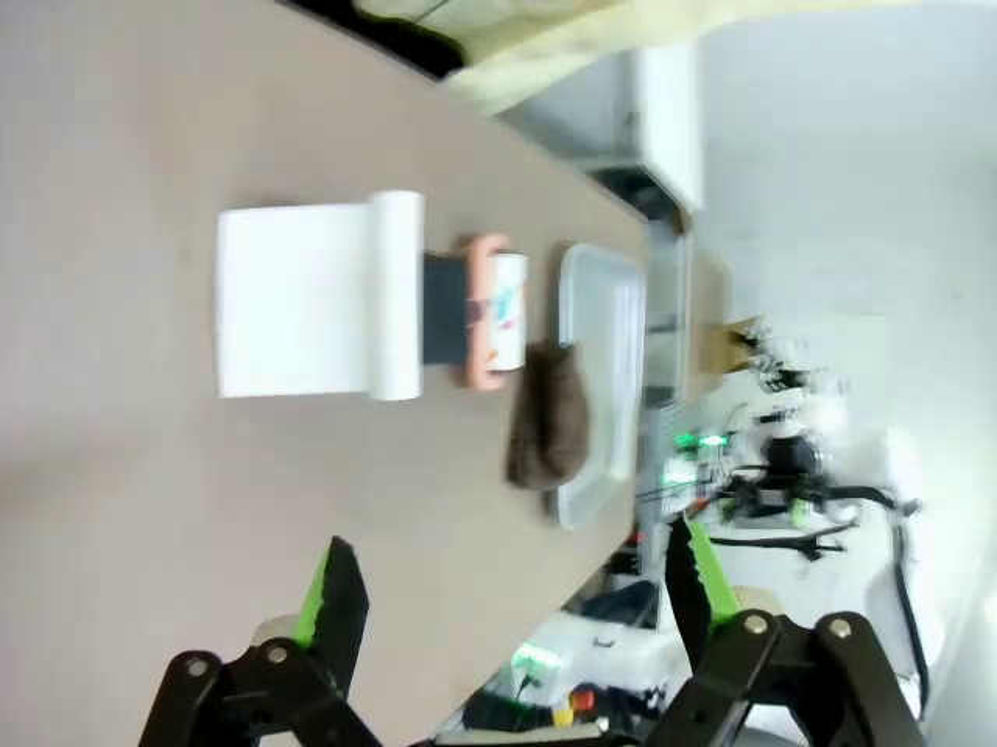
Input: Which one is less deep in the scene, the cloth or the table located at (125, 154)?
Output: Comparing the cloth and the table, the smaller distance from the camera belongs to the table.
Input: From end to end, how long is the cloth, in m?
Output: The actual length of the cloth is close to 0.165 m.
